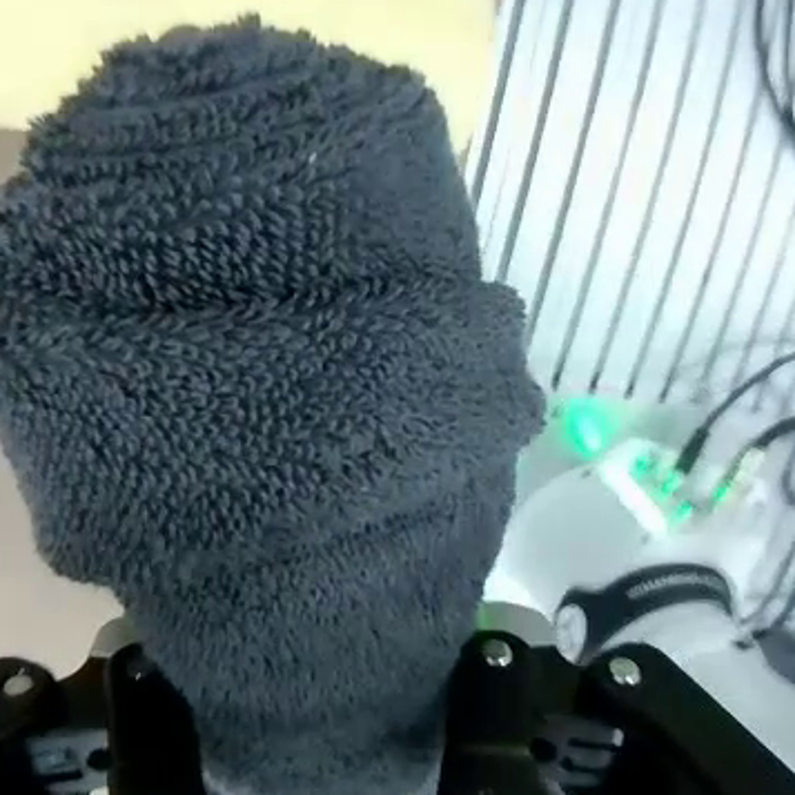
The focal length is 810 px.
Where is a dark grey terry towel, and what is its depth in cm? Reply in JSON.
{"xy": [243, 355], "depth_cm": 8.2}
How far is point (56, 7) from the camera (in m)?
0.224
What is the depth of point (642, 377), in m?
0.544
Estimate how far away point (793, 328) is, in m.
0.546
